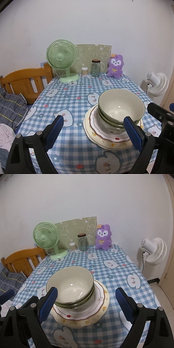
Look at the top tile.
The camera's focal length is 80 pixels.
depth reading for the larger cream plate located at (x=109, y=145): 173 millimeters
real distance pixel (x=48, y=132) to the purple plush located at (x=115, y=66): 684 millimeters
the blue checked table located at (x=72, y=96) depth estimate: 457 millimeters
